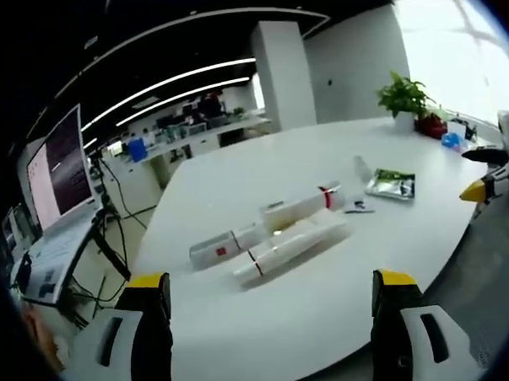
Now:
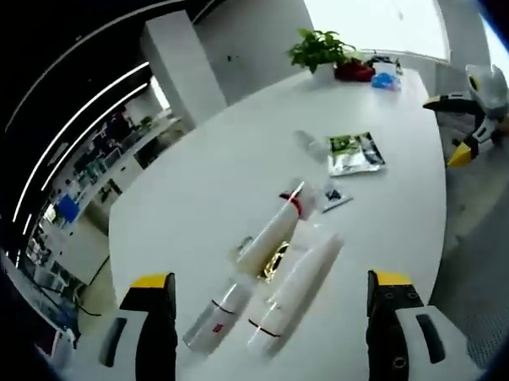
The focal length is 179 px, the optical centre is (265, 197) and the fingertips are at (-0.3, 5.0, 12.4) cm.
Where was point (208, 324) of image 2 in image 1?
[216, 245]
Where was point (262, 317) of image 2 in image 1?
[260, 255]
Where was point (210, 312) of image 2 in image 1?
[224, 238]
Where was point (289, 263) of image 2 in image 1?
[301, 228]
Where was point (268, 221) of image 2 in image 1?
[301, 198]
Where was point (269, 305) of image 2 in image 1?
[271, 248]
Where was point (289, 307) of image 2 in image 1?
[285, 254]
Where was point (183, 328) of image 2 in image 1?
[196, 239]
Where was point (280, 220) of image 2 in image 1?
[310, 201]
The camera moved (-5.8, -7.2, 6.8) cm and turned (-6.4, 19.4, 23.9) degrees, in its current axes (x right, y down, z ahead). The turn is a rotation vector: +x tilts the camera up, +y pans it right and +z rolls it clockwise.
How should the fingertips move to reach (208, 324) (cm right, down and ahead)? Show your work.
In image 1: (216, 245)
Lens distortion: too large to triangulate
Estimated depth ≈ 17.7 cm
Right of the camera ≈ -7.3 cm
Down from the camera ≈ 16.3 cm
Offset = (right, down, depth) - fingertips = (-7.3, 16.3, 17.7) - (-0.3, 5.0, 12.4) = (-7.0, 11.3, 5.3) cm
Would closing now pinch that exact spot? no
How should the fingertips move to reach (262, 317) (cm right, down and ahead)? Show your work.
In image 1: (260, 255)
Lens distortion: too large to triangulate
Estimated depth ≈ 16.7 cm
Right of the camera ≈ -0.3 cm
Down from the camera ≈ 13.3 cm
Offset = (right, down, depth) - fingertips = (-0.3, 13.3, 16.7) - (-0.3, 5.0, 12.4) = (0.0, 8.3, 4.3) cm
Would closing now pinch that exact spot? no
